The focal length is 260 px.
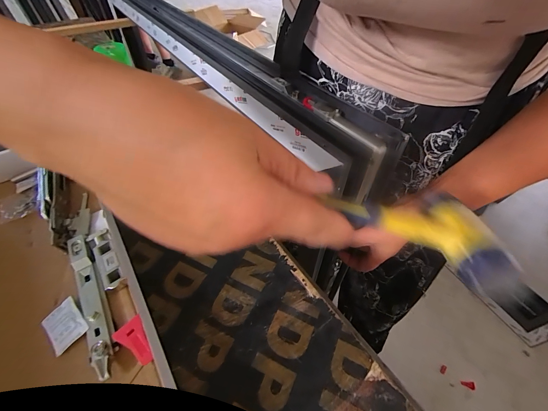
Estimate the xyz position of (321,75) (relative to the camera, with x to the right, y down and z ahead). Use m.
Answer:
(0.056, -0.154, 0.307)

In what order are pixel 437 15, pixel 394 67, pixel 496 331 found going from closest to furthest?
pixel 437 15
pixel 394 67
pixel 496 331

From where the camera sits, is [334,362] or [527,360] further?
[527,360]

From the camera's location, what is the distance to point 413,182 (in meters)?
0.353

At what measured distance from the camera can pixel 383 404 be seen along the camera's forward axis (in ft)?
0.583

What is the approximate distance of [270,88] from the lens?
1.209 ft

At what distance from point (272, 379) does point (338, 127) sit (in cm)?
25.0

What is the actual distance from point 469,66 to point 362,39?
0.327ft

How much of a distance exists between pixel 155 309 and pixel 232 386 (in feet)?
0.292

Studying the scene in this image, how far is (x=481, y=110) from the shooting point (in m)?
0.277

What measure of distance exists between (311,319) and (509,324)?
119.2 centimetres

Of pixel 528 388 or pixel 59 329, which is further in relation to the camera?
pixel 528 388

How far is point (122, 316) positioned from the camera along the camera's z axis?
214mm

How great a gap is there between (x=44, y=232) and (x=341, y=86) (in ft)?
1.254

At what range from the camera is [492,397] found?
842mm

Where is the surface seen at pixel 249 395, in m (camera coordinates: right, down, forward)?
(-0.017, 0.133, 0.181)

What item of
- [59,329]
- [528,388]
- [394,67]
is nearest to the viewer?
[59,329]

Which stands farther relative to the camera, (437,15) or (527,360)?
(527,360)

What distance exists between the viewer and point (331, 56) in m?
0.283

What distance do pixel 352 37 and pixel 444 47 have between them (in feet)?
0.268

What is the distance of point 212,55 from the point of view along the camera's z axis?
45.2cm

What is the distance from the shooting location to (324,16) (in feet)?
0.867

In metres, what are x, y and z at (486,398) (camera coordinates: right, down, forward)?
(0.690, 0.625, 0.841)
